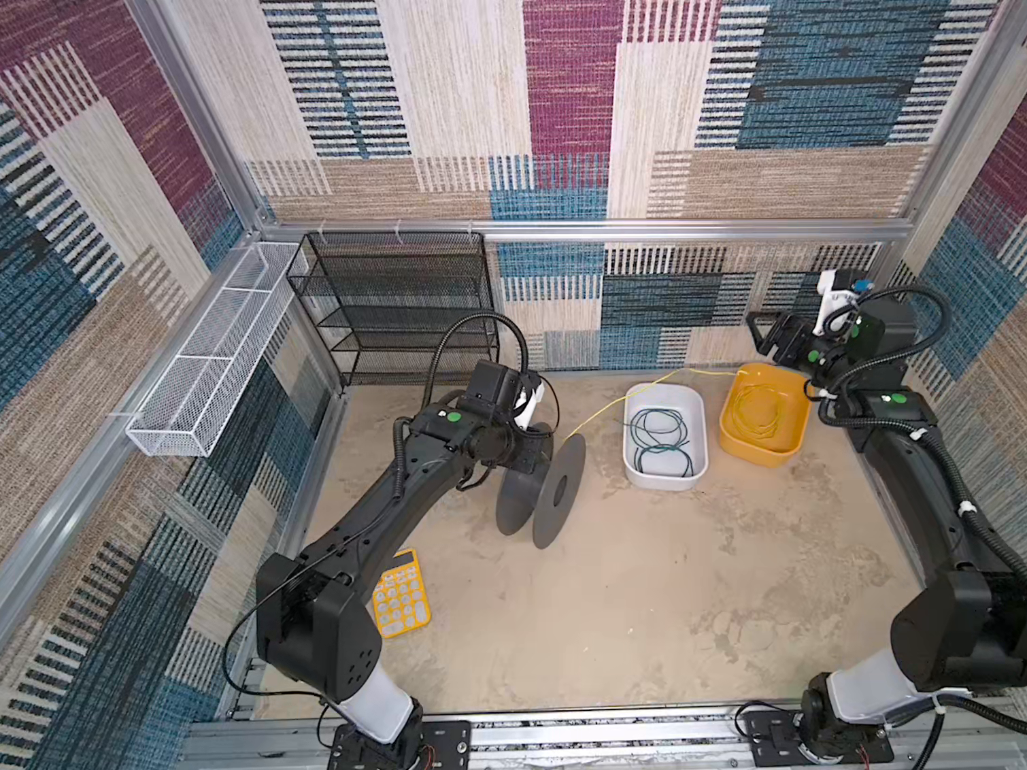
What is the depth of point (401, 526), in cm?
51.1
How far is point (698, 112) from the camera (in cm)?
83.9
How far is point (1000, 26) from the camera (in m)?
0.76
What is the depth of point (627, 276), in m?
1.09
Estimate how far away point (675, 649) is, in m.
0.83
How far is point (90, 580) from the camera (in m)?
0.61
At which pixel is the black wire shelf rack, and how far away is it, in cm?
(389, 309), 112.3 cm
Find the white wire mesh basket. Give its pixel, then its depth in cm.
(192, 407), 71.8 cm
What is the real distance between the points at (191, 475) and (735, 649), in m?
0.89
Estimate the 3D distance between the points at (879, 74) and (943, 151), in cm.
18.6
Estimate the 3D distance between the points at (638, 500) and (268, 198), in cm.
87.7
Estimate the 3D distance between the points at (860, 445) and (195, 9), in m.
1.05
